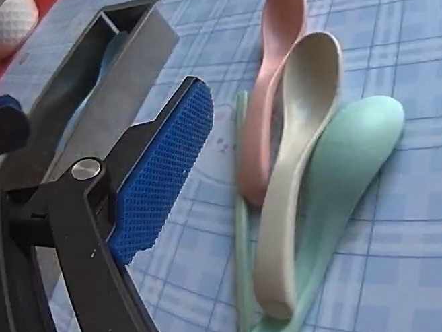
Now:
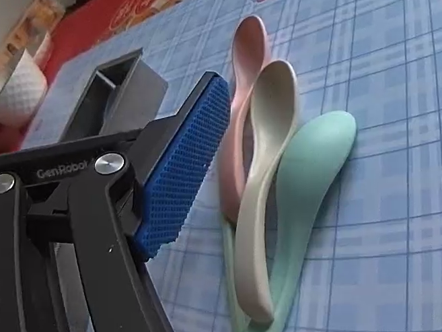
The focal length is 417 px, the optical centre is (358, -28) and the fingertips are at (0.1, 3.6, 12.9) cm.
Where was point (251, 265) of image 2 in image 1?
[279, 256]
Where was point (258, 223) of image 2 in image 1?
[290, 210]
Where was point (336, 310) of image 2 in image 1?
[366, 311]
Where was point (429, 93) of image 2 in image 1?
out of view
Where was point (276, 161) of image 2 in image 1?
[313, 141]
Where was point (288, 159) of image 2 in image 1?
[326, 142]
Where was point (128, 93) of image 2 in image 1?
[137, 42]
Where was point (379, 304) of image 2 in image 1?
[417, 307]
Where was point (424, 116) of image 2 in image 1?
out of view
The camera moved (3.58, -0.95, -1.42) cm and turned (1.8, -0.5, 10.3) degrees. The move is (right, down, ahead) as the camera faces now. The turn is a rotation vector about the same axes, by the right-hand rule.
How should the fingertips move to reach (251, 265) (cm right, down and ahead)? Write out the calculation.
In image 1: (279, 256)
Lens distortion: too large to triangulate
Depth by eye ≈ 13.8 cm
Right of the camera ≈ -4.4 cm
Down from the camera ≈ 12.2 cm
From the fingertips = (right, down, depth) − fingertips = (-4.4, 12.2, 13.8) − (0.1, 3.6, 12.9) = (-4.5, 8.6, 0.9) cm
Is that point where the fingertips would close? no
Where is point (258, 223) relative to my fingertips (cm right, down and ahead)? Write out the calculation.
In image 1: (290, 210)
Lens distortion: too large to triangulate
Depth by eye ≈ 15.5 cm
Right of the camera ≈ -4.4 cm
Down from the camera ≈ 11.0 cm
From the fingertips = (right, down, depth) − fingertips = (-4.4, 11.0, 15.5) − (0.1, 3.6, 12.9) = (-4.5, 7.4, 2.6) cm
Is that point where the fingertips would close? no
